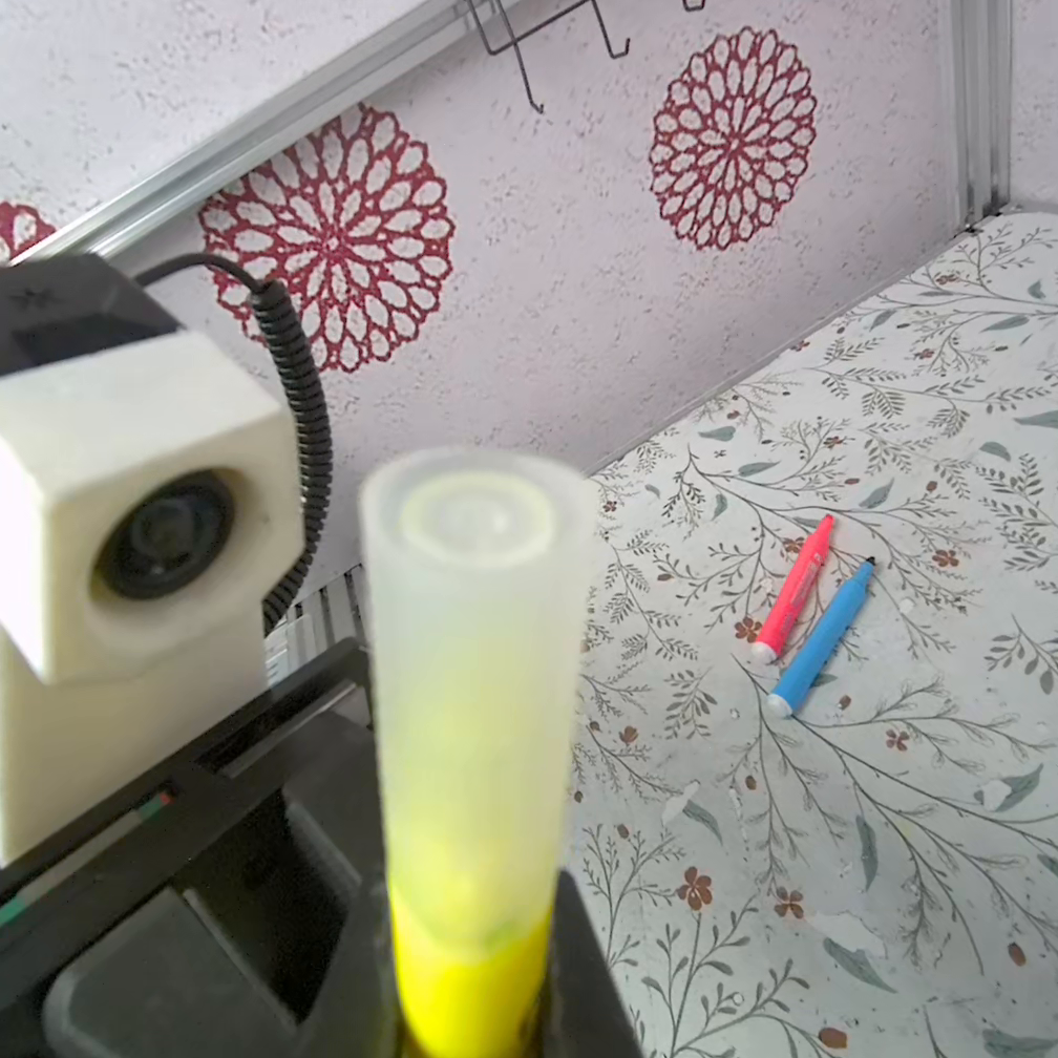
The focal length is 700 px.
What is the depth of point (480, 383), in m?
0.680
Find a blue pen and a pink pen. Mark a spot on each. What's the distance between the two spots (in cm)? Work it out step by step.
Blue pen: at (846, 602), depth ~ 44.0 cm
Pink pen: at (768, 647), depth ~ 44.2 cm
Gap in the image plane ~ 5.5 cm
Depth gap = 44.2 - 44.0 = 0.2 cm
Distance = sqrt(gap in the image plane**2 + depth gap**2) = sqrt(5.5**2 + 0.2**2) = 5.5 cm
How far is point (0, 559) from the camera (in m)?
0.077
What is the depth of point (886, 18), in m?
0.628
